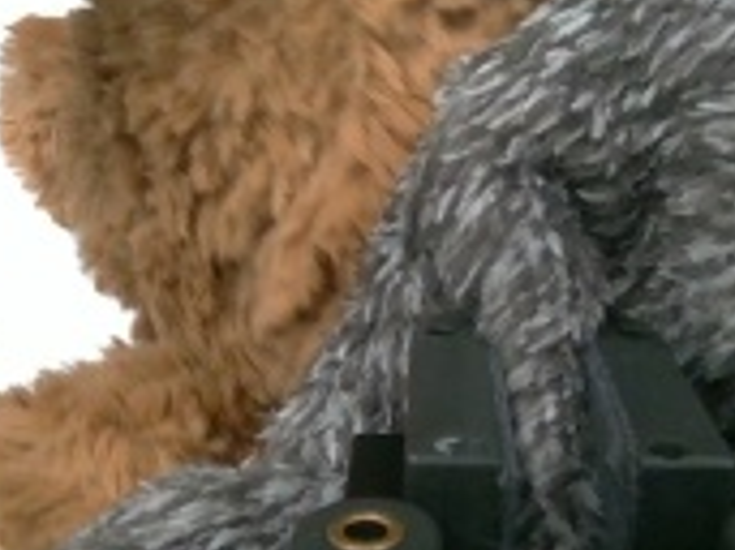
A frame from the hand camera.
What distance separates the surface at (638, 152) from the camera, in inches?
3.7 in
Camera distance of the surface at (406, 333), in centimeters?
9.7 cm
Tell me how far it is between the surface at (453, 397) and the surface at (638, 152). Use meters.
0.033 m
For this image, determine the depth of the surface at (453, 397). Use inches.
3.2 in
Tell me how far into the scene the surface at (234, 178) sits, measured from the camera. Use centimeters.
15.2 cm
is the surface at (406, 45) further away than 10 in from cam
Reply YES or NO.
NO
